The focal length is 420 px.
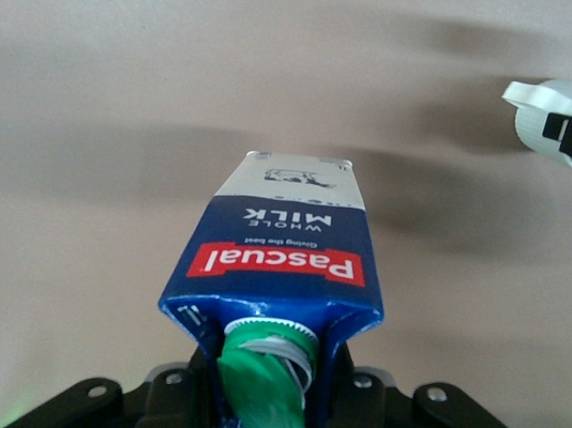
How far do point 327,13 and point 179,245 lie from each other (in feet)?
1.008

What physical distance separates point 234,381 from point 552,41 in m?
0.456

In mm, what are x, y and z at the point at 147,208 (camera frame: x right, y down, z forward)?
(-161, -7, 488)

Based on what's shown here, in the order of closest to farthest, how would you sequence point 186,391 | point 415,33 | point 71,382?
1. point 186,391
2. point 415,33
3. point 71,382

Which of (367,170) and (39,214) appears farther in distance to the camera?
(39,214)

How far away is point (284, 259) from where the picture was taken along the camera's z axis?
135 millimetres

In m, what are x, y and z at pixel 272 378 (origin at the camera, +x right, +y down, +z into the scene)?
(-0.003, 0.043, 0.110)

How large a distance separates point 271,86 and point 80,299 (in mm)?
363

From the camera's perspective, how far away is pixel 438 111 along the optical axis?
0.431 m

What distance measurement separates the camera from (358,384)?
0.116m

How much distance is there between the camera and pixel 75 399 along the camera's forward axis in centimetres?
10.8

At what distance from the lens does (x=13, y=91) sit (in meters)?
0.445

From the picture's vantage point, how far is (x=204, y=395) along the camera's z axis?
12.5 centimetres

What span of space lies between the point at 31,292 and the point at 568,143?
0.614 m

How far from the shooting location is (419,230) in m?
0.483

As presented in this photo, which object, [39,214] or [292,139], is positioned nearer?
[292,139]

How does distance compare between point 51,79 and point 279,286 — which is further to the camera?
point 51,79

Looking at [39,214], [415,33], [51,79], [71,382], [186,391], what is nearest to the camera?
[186,391]

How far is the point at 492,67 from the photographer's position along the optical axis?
1.352 feet

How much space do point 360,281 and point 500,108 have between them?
0.387 meters

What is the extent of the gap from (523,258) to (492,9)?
286 mm

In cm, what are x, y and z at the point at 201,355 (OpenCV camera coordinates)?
(-2.7, 4.5, 13.3)

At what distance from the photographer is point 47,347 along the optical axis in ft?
1.880
